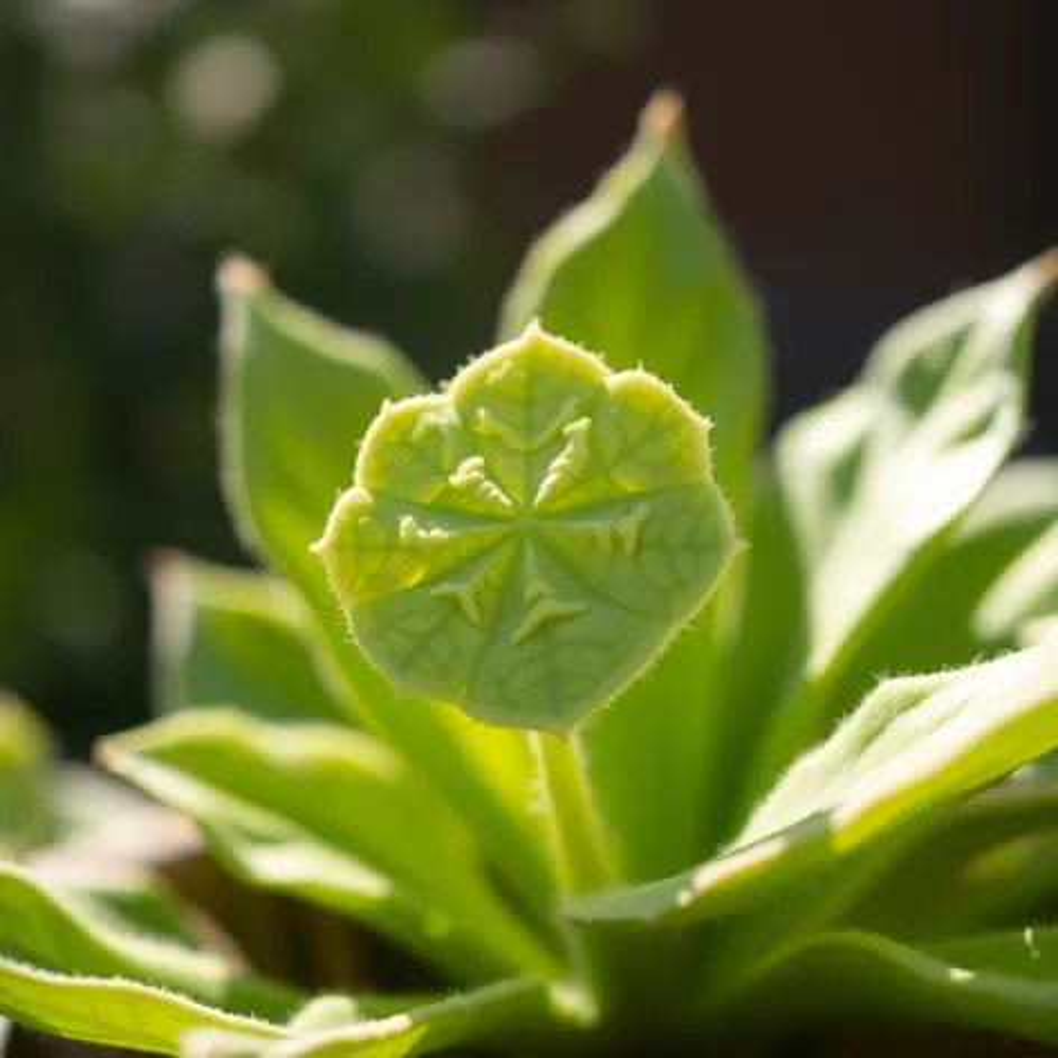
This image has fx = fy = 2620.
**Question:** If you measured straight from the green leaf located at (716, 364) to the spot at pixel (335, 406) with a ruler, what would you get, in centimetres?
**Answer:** 3.2

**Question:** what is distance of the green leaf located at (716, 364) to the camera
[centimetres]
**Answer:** 21.6

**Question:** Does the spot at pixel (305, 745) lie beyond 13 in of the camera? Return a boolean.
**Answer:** False

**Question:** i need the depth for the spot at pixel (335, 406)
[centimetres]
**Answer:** 21.6

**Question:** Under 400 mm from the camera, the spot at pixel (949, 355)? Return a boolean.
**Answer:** True

